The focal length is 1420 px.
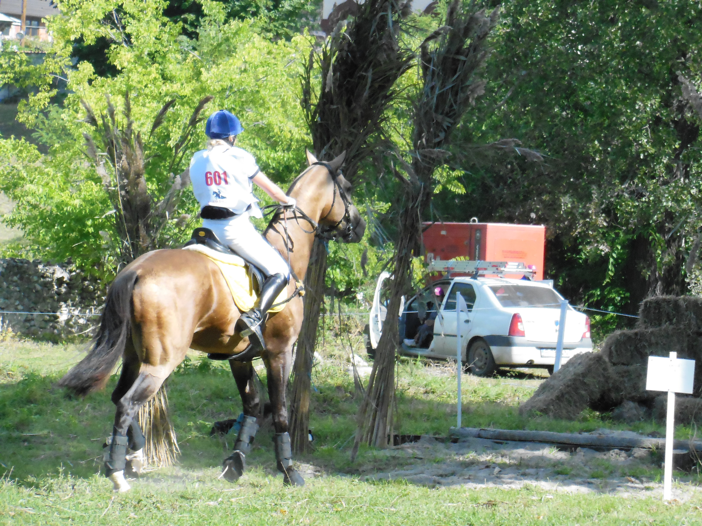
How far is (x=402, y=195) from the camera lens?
1432 centimetres

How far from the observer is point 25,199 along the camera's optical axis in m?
28.5

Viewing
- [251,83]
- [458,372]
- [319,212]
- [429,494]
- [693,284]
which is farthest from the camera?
[693,284]

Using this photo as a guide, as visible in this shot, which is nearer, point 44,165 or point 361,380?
point 361,380

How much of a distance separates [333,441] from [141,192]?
11.3 feet

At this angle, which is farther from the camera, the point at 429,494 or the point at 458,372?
the point at 458,372

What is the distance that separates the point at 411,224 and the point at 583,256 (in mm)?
28258

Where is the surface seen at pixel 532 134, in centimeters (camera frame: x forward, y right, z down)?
(3372, 430, -305)

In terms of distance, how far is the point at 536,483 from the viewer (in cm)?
1110

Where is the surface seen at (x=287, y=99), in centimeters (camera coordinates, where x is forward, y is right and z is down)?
(2933, -131, -337)

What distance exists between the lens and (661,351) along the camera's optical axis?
17.5m

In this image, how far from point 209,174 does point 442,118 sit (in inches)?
134

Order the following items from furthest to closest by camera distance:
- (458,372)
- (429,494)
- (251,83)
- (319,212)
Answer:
(251,83), (458,372), (319,212), (429,494)

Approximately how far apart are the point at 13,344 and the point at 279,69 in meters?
7.70

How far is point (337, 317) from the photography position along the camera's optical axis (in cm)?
3209

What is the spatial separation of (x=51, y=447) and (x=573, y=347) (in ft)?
43.0

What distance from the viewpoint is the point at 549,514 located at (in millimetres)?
9219

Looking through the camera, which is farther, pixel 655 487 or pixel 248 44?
pixel 248 44

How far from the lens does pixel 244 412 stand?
12.0 meters

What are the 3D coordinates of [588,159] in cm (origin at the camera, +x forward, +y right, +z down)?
(3650, 609, -266)

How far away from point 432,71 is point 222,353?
3.81 m

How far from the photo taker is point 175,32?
32719 mm

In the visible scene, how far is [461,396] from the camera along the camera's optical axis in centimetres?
1777
